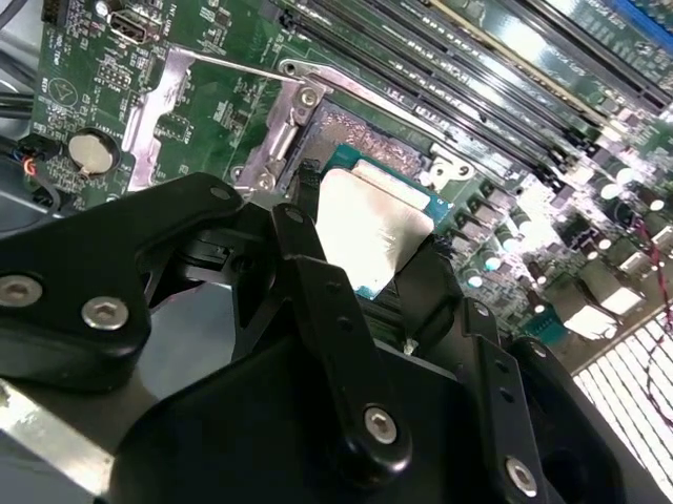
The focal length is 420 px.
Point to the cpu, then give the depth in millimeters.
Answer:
(367, 226), 147 millimeters

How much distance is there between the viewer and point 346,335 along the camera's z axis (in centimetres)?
7.5

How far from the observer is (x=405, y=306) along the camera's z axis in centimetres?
14.6

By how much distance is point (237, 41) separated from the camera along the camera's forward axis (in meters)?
0.172

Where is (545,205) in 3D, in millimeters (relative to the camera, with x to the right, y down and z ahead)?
(108, -23, 213)

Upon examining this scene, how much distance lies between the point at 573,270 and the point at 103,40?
10.27 inches

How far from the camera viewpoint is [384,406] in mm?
64

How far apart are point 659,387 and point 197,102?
250 mm

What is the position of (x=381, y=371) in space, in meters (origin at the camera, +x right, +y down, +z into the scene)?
(0.008, 0.021, 0.071)

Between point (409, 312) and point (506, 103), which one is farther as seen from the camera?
point (506, 103)

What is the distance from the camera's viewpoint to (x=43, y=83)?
183 millimetres

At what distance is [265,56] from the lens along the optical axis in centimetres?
17.5

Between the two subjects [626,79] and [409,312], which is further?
[626,79]

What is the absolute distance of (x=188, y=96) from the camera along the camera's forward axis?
7.30 inches

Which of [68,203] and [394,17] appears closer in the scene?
[394,17]

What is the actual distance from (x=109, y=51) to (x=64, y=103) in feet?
0.115

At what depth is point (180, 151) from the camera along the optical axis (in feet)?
0.657

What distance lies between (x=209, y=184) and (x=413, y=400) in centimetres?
6.9
